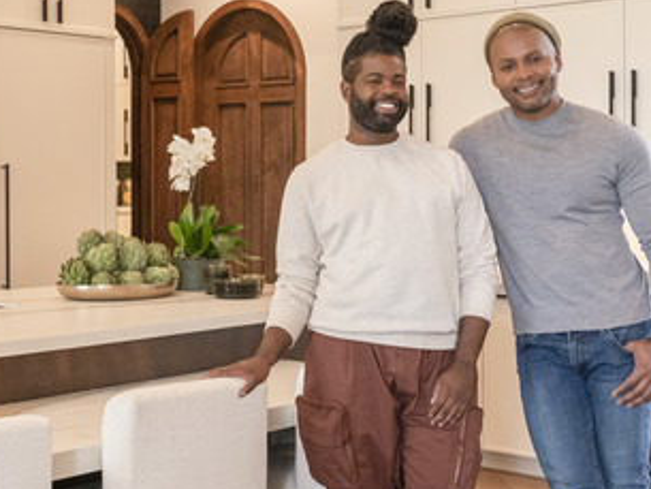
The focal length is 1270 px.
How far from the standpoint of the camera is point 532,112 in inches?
116

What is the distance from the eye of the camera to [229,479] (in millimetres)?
2646

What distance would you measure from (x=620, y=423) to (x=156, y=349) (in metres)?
1.25

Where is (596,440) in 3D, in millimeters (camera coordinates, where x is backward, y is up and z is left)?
(-2999, -446, -609)

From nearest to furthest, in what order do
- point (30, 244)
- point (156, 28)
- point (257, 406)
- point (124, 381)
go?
point (257, 406), point (124, 381), point (30, 244), point (156, 28)

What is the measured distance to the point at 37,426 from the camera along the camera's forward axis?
2201mm

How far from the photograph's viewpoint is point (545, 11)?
18.2 ft

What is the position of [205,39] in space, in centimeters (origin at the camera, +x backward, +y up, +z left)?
(-706, 115, 67)

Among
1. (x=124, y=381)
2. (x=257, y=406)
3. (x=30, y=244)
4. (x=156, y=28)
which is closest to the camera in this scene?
(x=257, y=406)

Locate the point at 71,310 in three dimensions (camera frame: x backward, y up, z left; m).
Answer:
(-3.54, -0.19, 0.72)

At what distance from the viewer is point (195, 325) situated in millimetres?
3429

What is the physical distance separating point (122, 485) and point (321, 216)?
79 cm

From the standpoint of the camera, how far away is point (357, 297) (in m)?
2.80

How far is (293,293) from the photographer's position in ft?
9.69

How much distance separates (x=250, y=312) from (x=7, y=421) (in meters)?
1.55

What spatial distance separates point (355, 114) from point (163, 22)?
4637mm

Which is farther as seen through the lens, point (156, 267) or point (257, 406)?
point (156, 267)

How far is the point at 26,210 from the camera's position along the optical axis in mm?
5767

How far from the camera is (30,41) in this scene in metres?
5.76

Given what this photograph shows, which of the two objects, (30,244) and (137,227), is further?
(137,227)

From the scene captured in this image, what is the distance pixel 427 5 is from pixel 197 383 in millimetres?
3586

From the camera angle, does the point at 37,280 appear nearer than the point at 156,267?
No

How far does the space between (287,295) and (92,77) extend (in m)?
3.42
